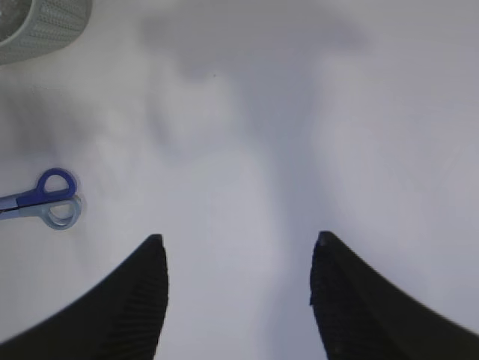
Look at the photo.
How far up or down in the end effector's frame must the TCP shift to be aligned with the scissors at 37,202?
3.5 inches down
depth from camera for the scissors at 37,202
Around 12.7 inches
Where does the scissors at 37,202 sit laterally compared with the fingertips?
6.7 inches to the left
